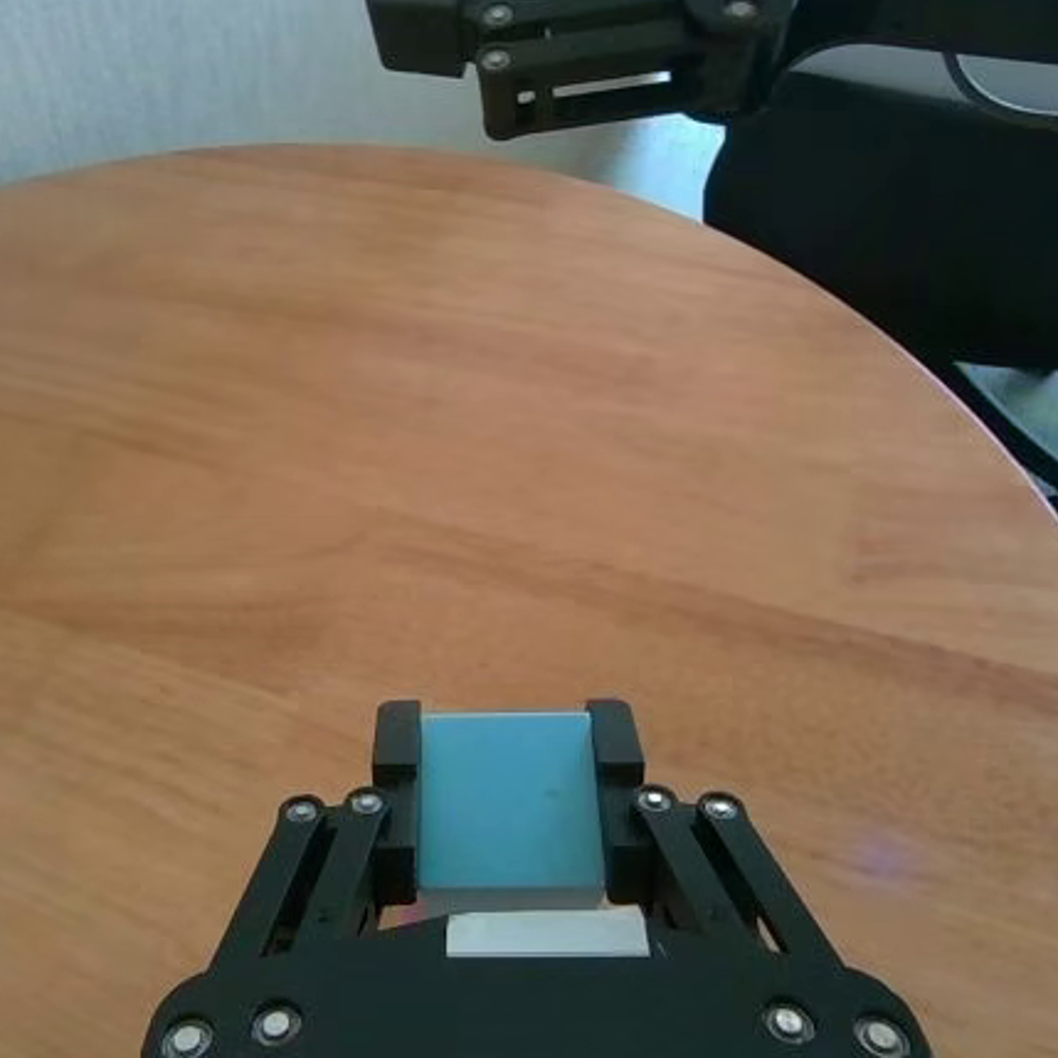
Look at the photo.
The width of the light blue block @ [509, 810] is 3 cm.
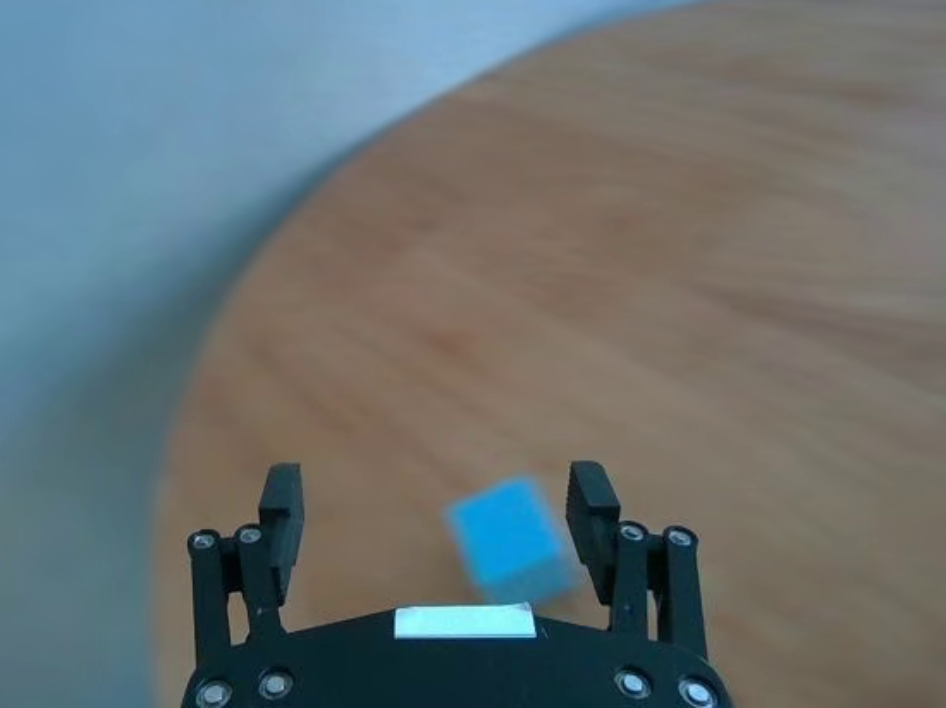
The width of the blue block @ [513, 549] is 3 cm.
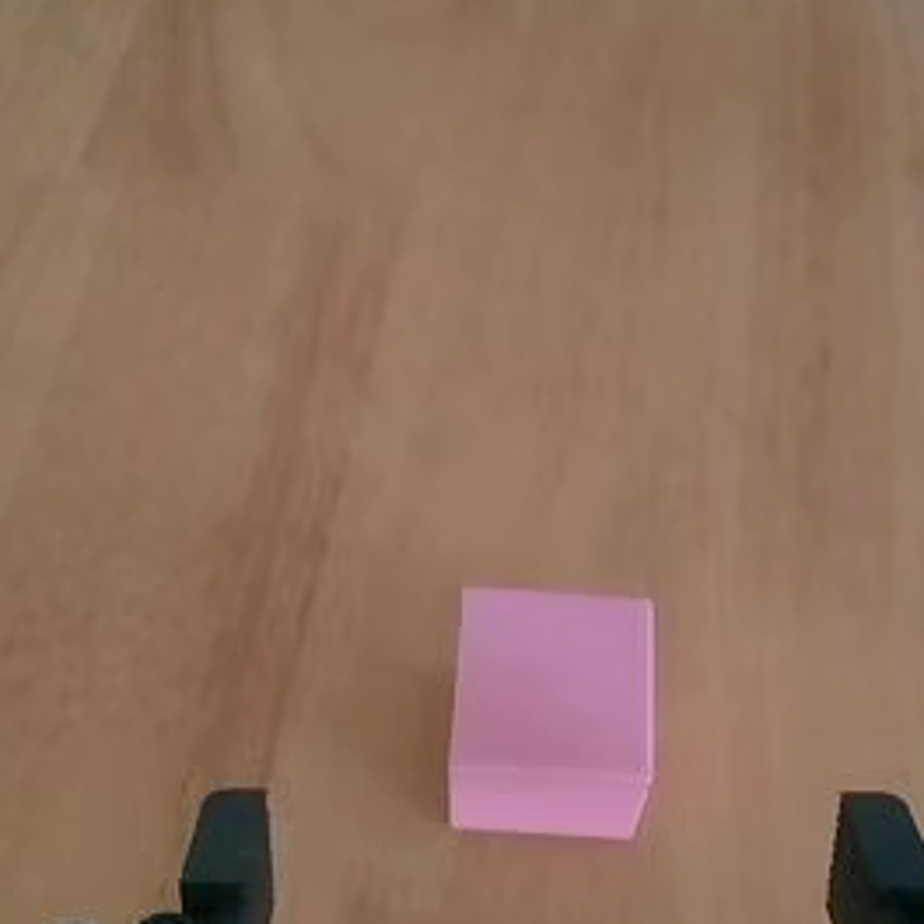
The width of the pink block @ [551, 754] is 3 cm.
